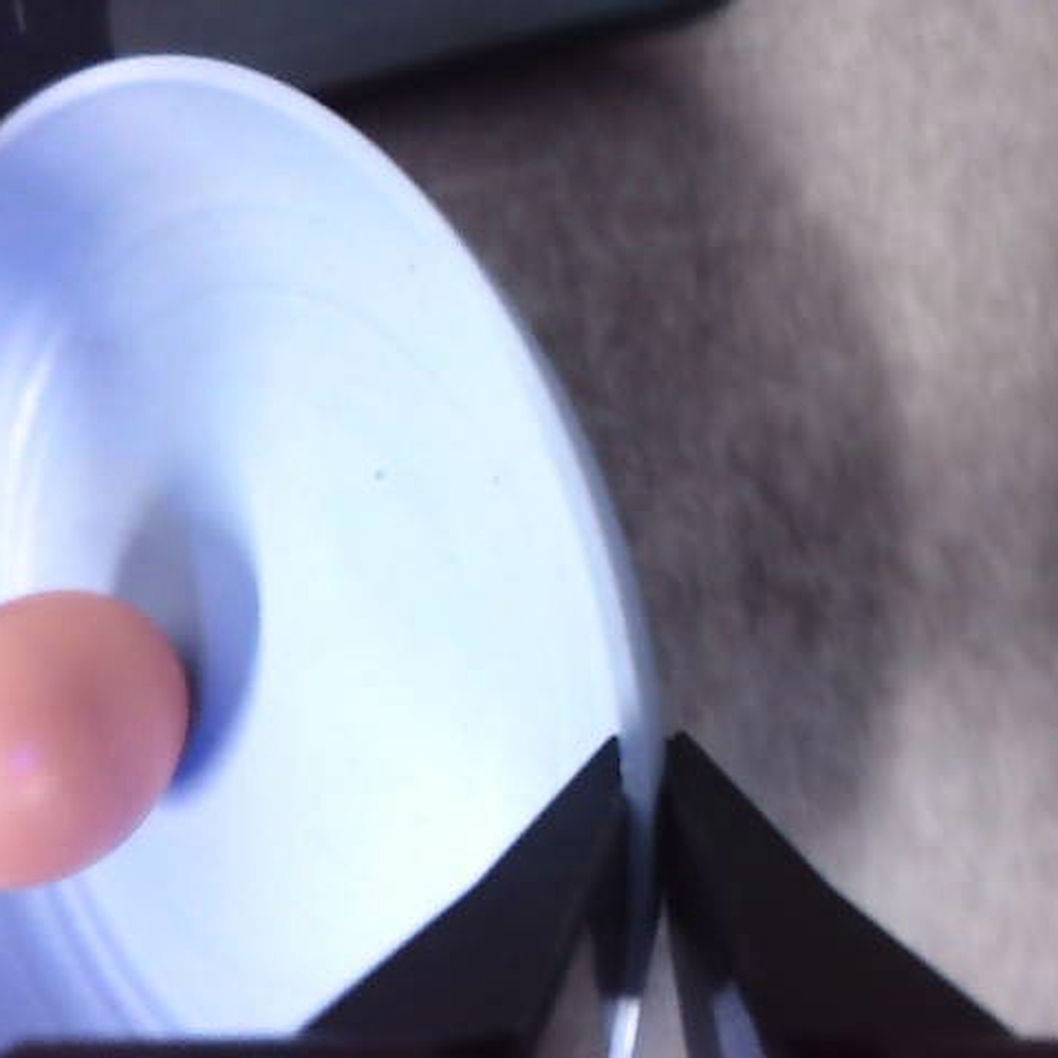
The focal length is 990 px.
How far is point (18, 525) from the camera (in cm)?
20.2
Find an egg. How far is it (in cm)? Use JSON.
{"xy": [42, 739], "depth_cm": 15.6}
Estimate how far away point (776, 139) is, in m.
0.143
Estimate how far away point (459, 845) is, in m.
0.155
